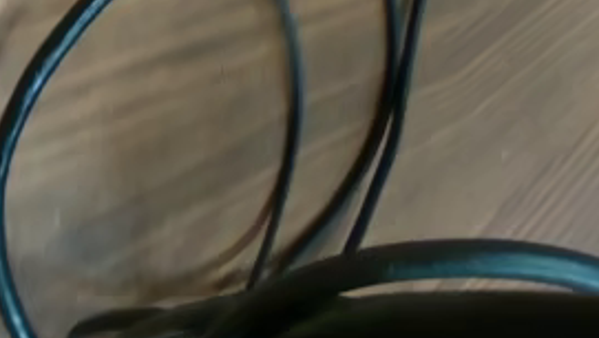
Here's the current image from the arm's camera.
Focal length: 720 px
Operator: Along the viewing direction, how far away is pixel (288,89)? Tell me briefly.
Robot: Pixel (288,89) lies at roughly 23.3 cm from the camera.
Operator: From the camera, how far is pixel (575,149)? Tell me briefly.
Robot: Looking through the camera, pixel (575,149) is about 40.3 cm away.
Operator: please estimate depth for pixel (32,334)
Tell me briefly.
Robot: The distance between the lens and pixel (32,334) is 16.9 cm.
Operator: Judging from the image, how far is pixel (575,149) from pixel (359,219)? Tell me briefly.
Robot: In the real scene, pixel (575,149) and pixel (359,219) are separated by 18.9 cm, point to point.
Operator: What's the straight distance from pixel (32,334) over to pixel (288,89)? Tell me briefly.
Robot: Pixel (32,334) and pixel (288,89) are 11.0 cm apart.
Operator: Do you think pixel (217,210) or pixel (359,219) is closer to the camera? Tell me briefly.
Robot: Depth-wise, of pixel (217,210) and pixel (359,219), the nearer is pixel (217,210).
